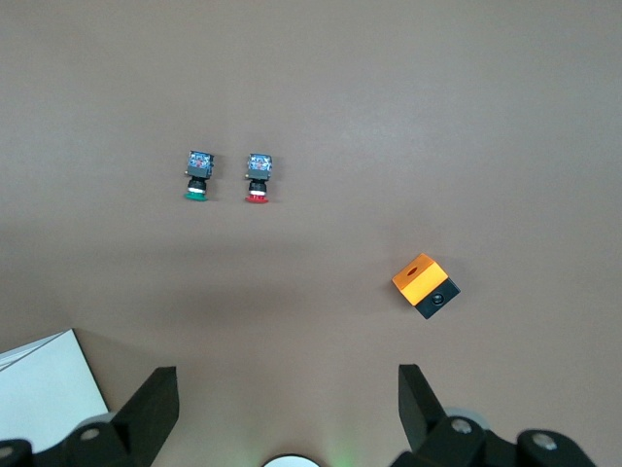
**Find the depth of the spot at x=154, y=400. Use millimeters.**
126 mm

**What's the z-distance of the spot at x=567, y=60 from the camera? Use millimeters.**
606 mm

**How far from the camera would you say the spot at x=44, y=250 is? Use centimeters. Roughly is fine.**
66 cm

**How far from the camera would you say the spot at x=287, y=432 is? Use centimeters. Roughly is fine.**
71 cm

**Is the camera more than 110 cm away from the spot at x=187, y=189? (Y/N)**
N

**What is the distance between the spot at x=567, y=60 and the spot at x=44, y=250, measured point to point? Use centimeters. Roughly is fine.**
95 cm

